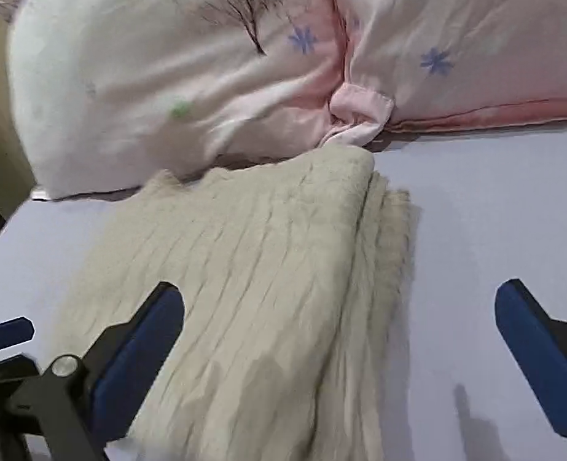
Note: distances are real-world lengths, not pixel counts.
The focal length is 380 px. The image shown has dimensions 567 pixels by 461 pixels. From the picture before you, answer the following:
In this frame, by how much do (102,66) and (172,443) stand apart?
34.9 cm

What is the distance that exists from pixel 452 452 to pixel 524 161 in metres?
0.208

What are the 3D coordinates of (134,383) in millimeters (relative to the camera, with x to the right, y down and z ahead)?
(-38, 39, 85)

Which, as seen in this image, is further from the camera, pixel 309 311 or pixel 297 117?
pixel 297 117

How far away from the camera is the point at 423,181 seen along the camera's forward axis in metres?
0.265

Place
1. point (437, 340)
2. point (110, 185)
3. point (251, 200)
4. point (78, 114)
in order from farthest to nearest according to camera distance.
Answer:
point (110, 185)
point (78, 114)
point (251, 200)
point (437, 340)

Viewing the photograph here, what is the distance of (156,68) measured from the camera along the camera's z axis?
12.76 inches

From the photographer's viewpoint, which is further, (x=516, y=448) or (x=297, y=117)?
(x=297, y=117)

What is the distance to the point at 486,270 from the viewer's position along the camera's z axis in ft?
0.641

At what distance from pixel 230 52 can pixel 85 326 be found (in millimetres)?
250

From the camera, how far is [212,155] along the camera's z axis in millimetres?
362

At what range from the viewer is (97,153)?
40.3 centimetres

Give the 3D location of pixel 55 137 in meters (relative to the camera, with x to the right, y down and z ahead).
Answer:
(-0.298, -0.107, 0.414)

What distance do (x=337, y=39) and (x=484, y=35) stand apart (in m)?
0.140

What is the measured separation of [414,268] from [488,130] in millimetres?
148

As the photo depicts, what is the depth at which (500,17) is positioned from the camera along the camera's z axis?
0.642ft

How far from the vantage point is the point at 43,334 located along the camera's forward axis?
32.1 cm

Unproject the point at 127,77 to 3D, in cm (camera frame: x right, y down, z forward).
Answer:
(-16.1, -14.5, 33.4)

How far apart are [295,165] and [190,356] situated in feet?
0.472

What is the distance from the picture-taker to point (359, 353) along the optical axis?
6.45 inches

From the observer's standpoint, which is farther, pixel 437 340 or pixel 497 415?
pixel 437 340

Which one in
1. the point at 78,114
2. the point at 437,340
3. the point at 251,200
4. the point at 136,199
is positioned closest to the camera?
the point at 437,340

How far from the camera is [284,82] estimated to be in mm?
316
